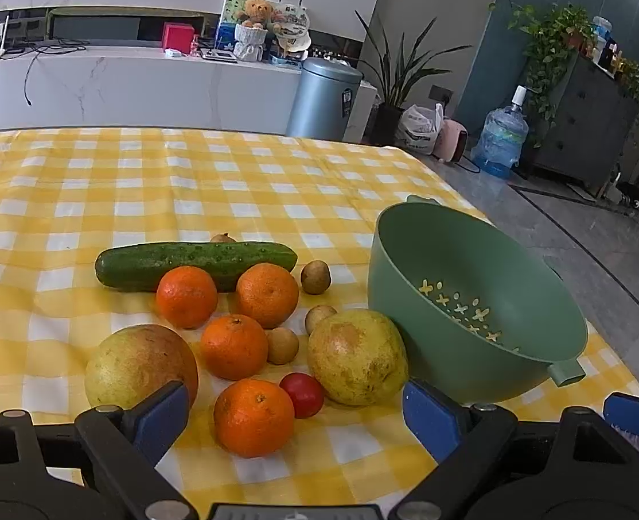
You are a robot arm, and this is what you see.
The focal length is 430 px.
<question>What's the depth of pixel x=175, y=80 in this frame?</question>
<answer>approximately 1.6 m</answer>
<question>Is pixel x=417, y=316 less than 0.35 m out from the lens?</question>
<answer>yep</answer>
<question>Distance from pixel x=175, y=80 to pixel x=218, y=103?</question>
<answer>approximately 0.2 m</answer>
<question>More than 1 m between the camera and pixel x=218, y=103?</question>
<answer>yep</answer>
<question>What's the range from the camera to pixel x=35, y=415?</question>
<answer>approximately 0.2 m</answer>
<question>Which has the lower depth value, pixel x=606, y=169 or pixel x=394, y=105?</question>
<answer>pixel x=394, y=105</answer>
